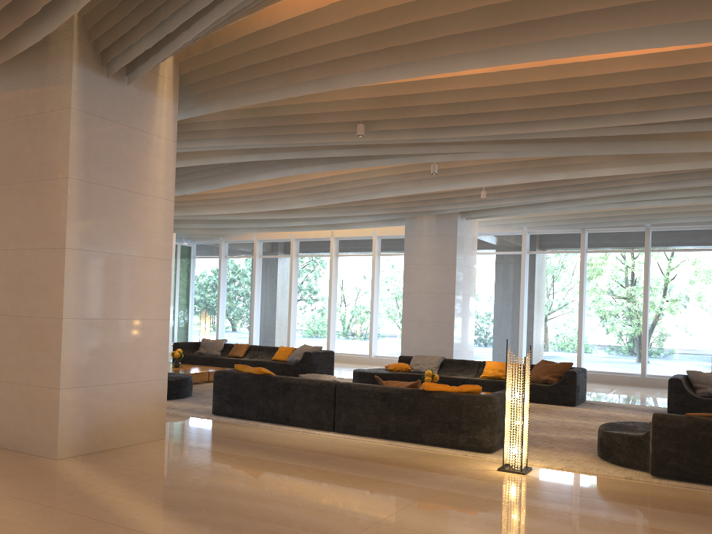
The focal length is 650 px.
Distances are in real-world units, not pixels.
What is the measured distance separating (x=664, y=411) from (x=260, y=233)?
1289 cm

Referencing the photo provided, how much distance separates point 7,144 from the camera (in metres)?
6.37

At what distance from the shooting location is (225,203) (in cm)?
1443

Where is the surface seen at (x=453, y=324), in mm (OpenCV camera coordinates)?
(2074, 1236, 13680)

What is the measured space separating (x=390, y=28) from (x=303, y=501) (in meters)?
3.93

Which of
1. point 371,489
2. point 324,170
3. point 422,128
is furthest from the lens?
point 324,170

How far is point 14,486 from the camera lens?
485 centimetres

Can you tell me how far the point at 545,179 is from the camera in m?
9.88

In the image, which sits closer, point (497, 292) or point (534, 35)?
point (534, 35)

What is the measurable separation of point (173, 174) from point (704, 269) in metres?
11.6

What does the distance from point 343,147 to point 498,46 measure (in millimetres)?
3750

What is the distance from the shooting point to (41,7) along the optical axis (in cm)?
502

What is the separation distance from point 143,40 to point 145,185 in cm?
153

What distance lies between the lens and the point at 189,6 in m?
4.89

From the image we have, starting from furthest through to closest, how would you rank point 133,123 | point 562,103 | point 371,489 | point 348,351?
point 348,351, point 562,103, point 133,123, point 371,489

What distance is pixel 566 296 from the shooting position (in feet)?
49.6

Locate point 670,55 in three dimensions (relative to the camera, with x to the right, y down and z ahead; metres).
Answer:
(2.99, -2.00, 6.19)

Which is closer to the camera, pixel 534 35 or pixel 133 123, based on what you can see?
pixel 534 35

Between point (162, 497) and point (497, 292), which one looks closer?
point (162, 497)

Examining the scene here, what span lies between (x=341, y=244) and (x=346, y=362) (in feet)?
10.9

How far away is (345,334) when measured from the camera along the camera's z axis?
18132mm

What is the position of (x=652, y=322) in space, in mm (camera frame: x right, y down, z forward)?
(6579, 1235, 14118)

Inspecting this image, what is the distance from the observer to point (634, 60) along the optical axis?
249 inches
